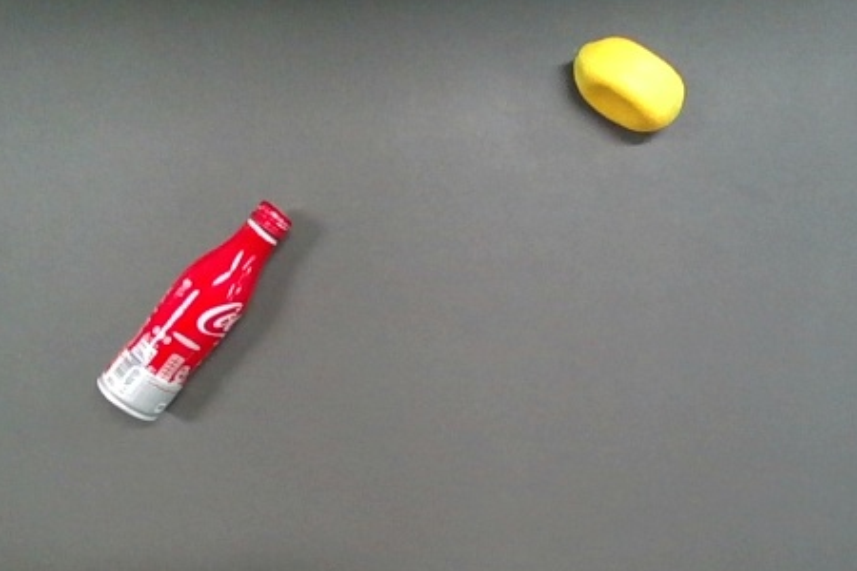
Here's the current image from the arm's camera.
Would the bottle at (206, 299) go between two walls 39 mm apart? no
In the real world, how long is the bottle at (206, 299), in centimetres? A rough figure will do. 19
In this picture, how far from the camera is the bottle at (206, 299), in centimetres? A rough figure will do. 53
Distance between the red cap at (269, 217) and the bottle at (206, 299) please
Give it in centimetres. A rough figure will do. 8
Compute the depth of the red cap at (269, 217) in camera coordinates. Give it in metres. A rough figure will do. 0.54
